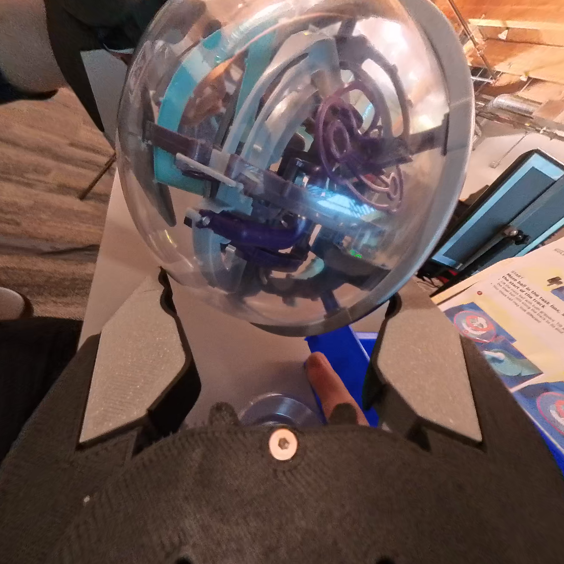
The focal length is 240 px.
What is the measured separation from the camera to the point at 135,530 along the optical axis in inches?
1.54

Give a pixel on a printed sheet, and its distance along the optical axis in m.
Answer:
(503,320), 0.345 m

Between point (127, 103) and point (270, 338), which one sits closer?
point (127, 103)

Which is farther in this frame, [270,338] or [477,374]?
[270,338]

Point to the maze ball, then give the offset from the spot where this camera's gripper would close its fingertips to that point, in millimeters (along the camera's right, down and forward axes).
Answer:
[293,158], offset (4, -29, -71)

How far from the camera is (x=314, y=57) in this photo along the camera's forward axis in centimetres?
7.8

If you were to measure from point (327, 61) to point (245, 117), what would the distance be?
3.2 cm

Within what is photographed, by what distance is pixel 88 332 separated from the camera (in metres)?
0.214

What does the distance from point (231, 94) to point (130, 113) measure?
4.2cm

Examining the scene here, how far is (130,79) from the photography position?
9.0cm

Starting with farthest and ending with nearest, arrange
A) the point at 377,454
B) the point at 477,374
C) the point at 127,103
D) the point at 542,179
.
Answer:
the point at 542,179
the point at 127,103
the point at 477,374
the point at 377,454

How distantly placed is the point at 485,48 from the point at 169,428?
7.375 metres

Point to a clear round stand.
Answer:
(274, 409)

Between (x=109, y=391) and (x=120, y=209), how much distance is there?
1.219 ft

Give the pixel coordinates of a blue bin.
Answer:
(345,345)

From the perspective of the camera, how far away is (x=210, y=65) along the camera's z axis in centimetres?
8.0

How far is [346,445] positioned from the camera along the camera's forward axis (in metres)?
0.050

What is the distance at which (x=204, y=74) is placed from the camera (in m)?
0.080

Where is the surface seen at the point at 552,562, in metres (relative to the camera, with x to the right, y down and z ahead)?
(0.045, 0.046, 0.039)

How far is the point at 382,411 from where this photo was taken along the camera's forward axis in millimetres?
69

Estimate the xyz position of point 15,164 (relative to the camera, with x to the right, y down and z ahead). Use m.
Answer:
(-1.532, -0.673, 1.360)
